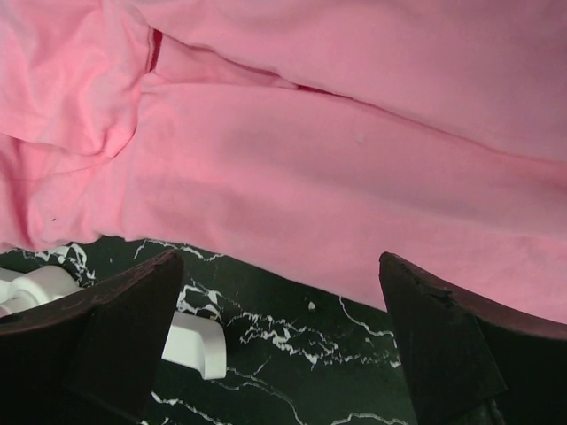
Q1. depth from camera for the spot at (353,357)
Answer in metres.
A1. Close to 0.217 metres.

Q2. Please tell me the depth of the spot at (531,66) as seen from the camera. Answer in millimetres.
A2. The depth is 155 millimetres.

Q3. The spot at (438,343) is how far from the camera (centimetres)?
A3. About 9.5 centimetres.

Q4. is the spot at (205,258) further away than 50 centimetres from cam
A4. no

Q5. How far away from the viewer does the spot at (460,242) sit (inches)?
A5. 7.2 inches.

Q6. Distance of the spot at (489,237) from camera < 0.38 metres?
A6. yes

